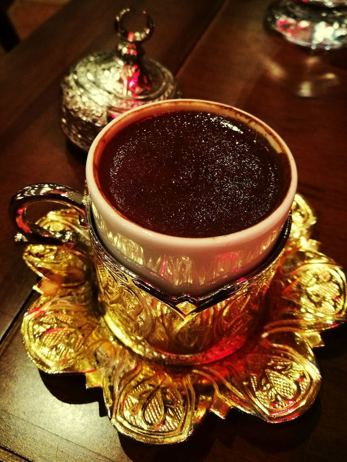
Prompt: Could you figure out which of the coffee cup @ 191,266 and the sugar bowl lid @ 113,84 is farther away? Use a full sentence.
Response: Of the coffee cup @ 191,266 and the sugar bowl lid @ 113,84, the more remote from the camera is the sugar bowl lid.

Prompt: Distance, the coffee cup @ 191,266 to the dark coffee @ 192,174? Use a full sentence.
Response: The segment joining the coffee cup @ 191,266 and the dark coffee @ 192,174 has a length of 3.3 centimetres.

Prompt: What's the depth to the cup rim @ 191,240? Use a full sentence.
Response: Measured from the camera, the cup rim @ 191,240 is 15.9 centimetres away.

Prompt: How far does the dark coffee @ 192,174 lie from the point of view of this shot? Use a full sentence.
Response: The z-distance from the camera to the dark coffee @ 192,174 is 18.2 centimetres.

